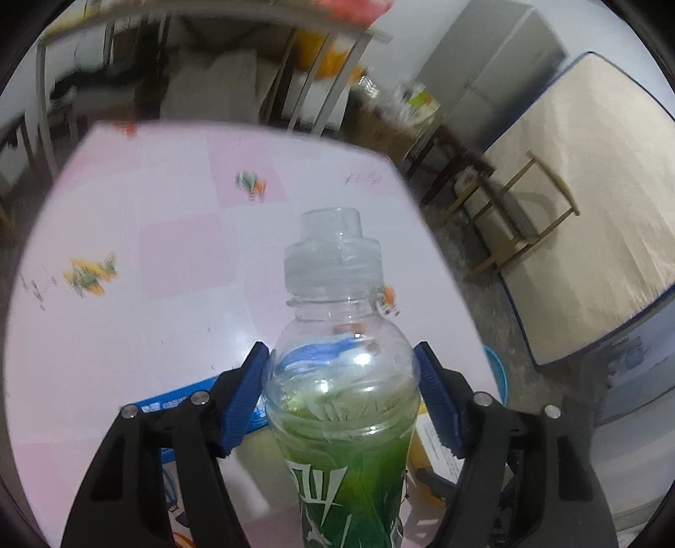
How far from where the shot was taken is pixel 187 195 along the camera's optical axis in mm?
280

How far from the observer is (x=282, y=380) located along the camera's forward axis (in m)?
0.092

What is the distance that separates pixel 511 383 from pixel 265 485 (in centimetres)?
128.7

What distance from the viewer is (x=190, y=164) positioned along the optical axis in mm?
306

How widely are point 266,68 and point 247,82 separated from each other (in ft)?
0.406

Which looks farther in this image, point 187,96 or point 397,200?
point 187,96

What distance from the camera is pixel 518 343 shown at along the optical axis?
1178 mm

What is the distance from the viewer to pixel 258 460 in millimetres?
173

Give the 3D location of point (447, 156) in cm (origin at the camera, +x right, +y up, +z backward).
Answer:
(60.2, 69.1, -120.3)

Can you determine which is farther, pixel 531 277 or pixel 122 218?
pixel 531 277

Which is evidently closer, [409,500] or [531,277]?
[409,500]

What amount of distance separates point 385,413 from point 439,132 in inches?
61.55

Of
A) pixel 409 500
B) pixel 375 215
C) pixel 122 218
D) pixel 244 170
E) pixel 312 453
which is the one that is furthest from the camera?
pixel 375 215

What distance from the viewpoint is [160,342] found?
189mm

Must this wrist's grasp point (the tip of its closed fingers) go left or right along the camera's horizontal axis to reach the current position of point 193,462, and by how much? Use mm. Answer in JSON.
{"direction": "left", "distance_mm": 37}

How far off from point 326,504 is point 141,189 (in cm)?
37.6

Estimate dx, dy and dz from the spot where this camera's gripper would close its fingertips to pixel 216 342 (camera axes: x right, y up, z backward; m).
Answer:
(-0.109, -0.019, -0.083)

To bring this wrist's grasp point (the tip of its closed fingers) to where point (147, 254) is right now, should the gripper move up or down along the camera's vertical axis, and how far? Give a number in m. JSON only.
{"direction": "up", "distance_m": 0.065}

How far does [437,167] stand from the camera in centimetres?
164.9

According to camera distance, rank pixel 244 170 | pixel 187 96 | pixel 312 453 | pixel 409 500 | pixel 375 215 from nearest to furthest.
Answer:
pixel 312 453, pixel 409 500, pixel 244 170, pixel 375 215, pixel 187 96

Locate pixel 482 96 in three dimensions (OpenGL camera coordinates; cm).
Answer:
(96.1, 122.9, -117.2)

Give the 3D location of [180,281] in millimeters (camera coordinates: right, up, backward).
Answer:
(-157, 1, -226)

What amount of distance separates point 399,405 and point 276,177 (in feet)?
1.160

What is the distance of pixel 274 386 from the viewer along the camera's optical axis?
9.4 centimetres

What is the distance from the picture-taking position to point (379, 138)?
4.192 feet

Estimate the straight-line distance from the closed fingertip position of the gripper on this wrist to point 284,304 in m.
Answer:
0.141

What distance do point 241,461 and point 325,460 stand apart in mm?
139
